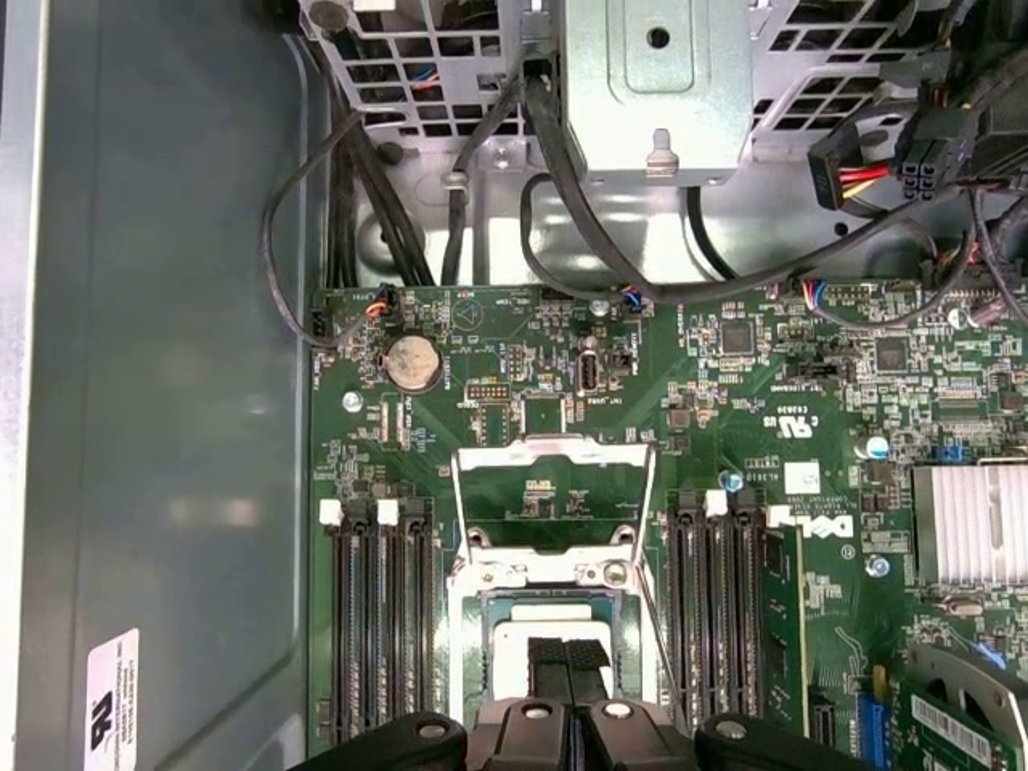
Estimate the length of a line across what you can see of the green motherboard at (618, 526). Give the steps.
Physical size ≈ 22.7 cm
Endpoints: (310, 526), (917, 526)
Size in pixels = 917 - 310 = 607 px
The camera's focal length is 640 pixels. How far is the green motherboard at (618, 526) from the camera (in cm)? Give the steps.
Depth = focal length · physical size / size in pixels = 640 · 22.7 / 607 = 23.9 cm
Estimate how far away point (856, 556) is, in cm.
23.4
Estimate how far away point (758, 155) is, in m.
0.262
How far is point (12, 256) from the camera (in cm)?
10.0
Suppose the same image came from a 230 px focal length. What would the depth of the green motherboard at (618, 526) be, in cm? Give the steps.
Depth = focal length · physical size / size in pixels = 230 · 22.7 / 607 = 8.6 cm
